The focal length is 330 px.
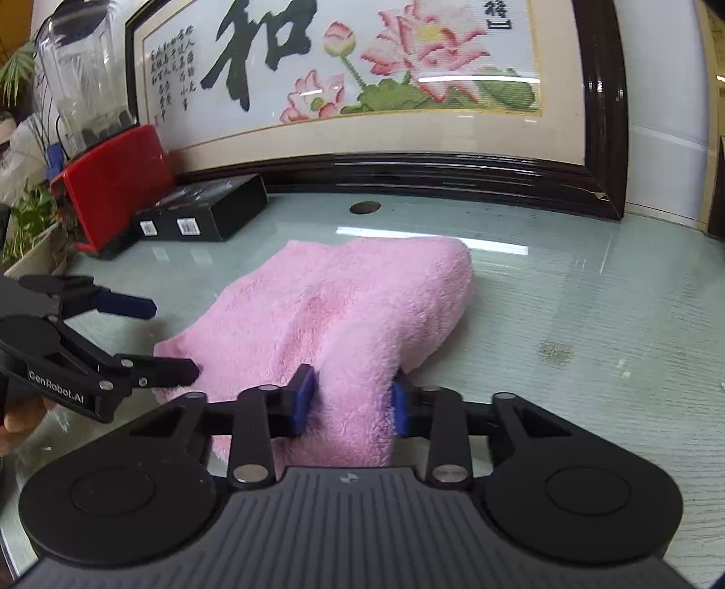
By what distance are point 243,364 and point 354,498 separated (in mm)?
133

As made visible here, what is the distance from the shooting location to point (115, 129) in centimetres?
40.3

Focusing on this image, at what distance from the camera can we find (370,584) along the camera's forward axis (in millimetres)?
33

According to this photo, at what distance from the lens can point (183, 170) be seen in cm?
56.1

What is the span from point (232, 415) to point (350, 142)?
1.227 ft

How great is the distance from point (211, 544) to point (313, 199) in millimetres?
426

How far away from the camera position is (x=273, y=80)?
392 mm

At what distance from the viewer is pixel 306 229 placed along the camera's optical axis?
0.359 metres

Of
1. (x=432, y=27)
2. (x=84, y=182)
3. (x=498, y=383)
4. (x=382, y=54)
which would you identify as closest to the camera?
(x=498, y=383)

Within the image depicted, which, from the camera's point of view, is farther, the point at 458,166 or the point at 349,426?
the point at 458,166

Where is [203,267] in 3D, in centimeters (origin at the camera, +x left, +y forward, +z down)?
(16.0, 34.2, -3.3)

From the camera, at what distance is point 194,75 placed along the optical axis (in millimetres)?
448

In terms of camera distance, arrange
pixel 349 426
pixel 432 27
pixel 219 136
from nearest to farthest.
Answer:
pixel 349 426 < pixel 432 27 < pixel 219 136

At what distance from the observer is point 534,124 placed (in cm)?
27.1

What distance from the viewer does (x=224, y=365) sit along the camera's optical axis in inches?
6.91

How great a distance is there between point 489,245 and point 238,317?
0.690ft

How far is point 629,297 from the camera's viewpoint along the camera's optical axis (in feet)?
0.624

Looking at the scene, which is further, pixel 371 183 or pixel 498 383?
pixel 371 183

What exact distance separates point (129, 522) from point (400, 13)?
435mm

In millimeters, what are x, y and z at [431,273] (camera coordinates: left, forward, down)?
(-39, 163, -12)

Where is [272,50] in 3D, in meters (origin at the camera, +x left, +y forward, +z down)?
(0.109, 0.368, -0.340)

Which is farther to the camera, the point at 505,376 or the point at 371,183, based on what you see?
the point at 371,183

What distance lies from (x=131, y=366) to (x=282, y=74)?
0.412 metres
